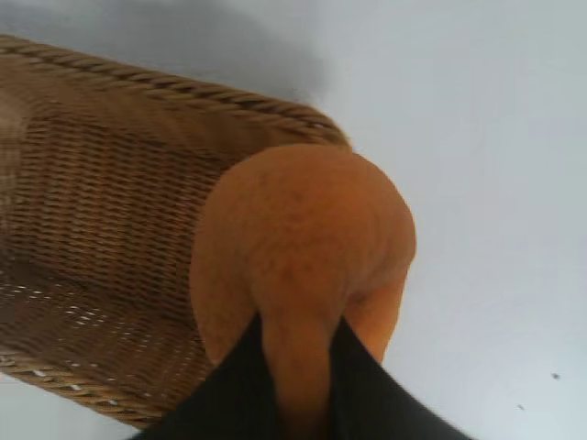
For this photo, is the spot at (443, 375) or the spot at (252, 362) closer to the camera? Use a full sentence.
The spot at (443, 375) and the spot at (252, 362) differ in depth, and the closer of them is the spot at (252, 362).
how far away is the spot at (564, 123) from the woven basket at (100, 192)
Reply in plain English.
Straight-line distance, the woven basket at (100, 192) to the spot at (564, 123): 12.5 in.
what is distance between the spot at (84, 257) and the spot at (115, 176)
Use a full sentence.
The 3D distance between the spot at (84, 257) and the spot at (115, 176) comes to 2.4 in.
